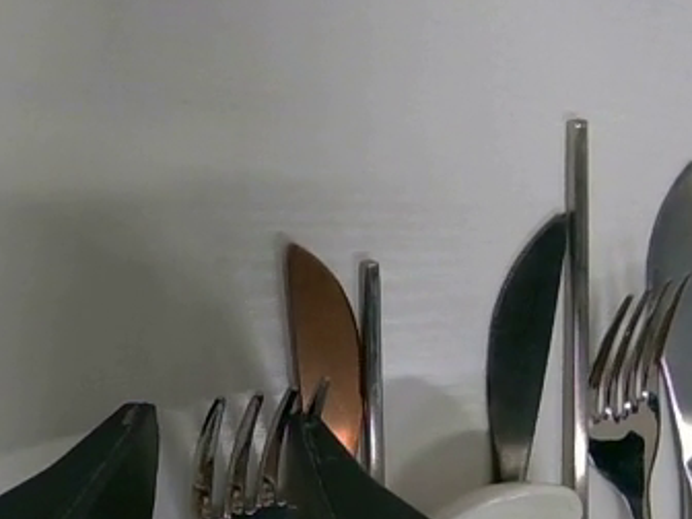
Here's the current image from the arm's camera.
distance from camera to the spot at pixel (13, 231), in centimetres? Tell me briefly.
The distance from the camera to the spot at pixel (13, 231) is 13.2 centimeters.
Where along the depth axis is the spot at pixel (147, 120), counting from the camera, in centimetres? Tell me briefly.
The estimated depth of the spot at pixel (147, 120) from the camera is 13.8 centimeters.
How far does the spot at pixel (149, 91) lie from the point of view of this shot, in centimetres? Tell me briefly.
Seen from the camera, the spot at pixel (149, 91) lies at a depth of 13.7 centimeters.
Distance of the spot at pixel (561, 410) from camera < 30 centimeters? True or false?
true
